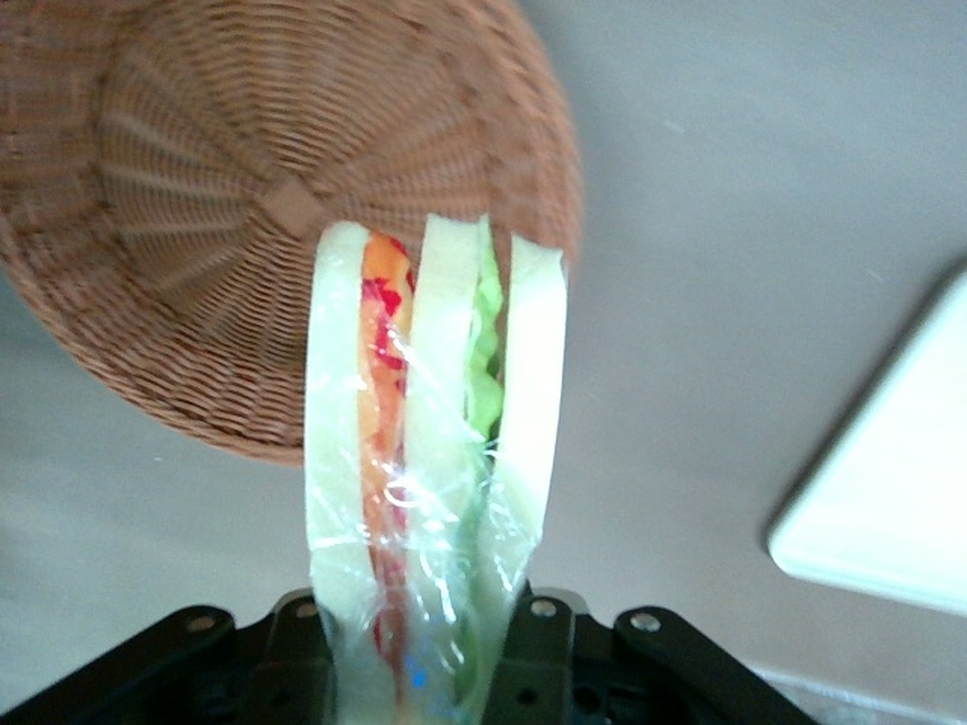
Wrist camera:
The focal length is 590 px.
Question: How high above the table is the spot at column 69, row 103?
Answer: Its height is 2.0 centimeters.

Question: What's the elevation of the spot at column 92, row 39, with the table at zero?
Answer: Its height is 1.7 centimeters.

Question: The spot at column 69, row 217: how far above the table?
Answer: Its height is 2.7 centimeters.

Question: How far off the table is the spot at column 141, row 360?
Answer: Its height is 3.9 centimeters.

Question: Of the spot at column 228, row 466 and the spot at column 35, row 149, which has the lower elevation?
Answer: It's the spot at column 228, row 466.

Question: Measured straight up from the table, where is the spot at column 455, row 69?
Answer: It's 1.6 centimeters up.

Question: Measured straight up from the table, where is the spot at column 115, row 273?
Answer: It's 2.0 centimeters up.

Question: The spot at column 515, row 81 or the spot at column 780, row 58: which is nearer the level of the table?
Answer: The spot at column 780, row 58 is lower.

